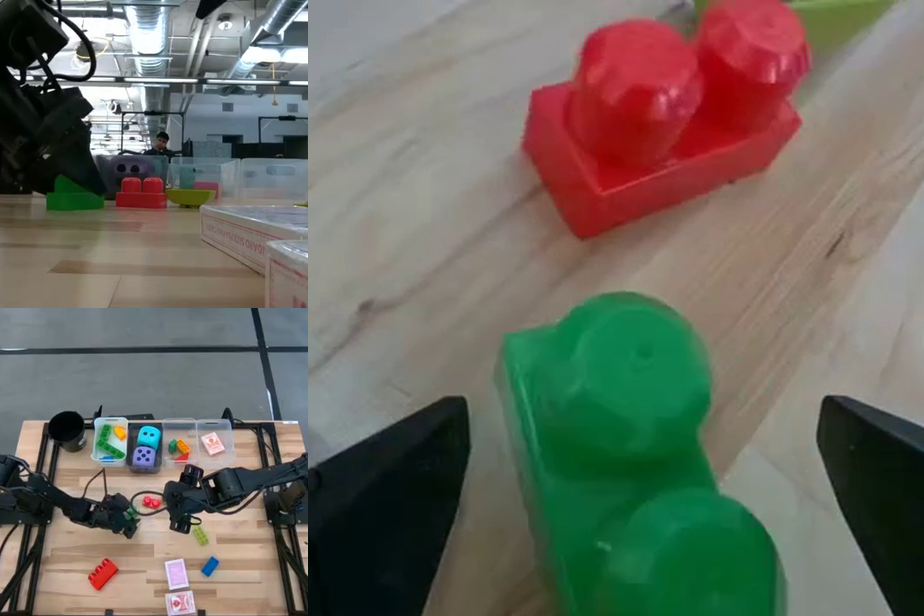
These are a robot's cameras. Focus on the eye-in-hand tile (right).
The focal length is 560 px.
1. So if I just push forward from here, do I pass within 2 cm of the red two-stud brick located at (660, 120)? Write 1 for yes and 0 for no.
0
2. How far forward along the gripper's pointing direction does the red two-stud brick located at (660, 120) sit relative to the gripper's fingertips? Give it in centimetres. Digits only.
2.1
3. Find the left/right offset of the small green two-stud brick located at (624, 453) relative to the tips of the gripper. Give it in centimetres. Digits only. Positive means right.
-0.6
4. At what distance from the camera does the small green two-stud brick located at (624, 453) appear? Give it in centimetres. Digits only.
8.6
